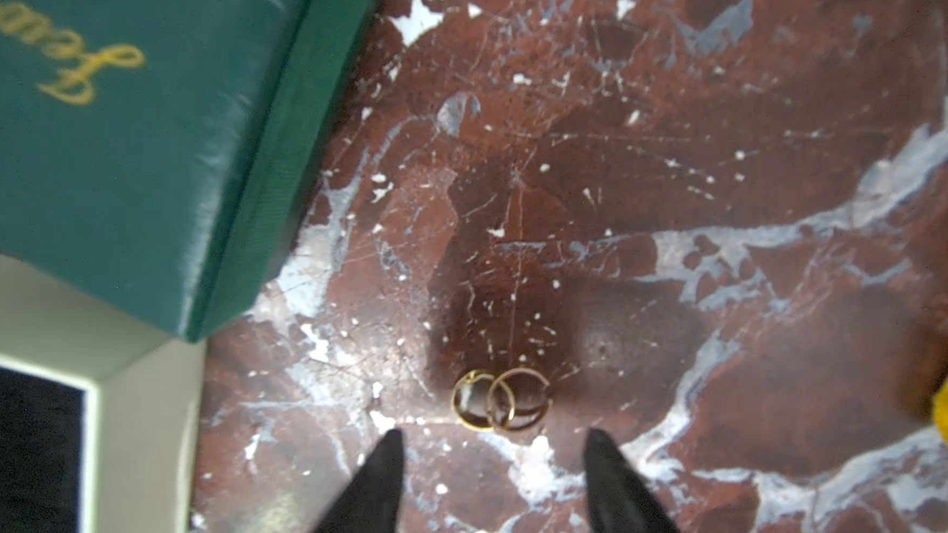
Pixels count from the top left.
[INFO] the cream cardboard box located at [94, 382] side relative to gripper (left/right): Left
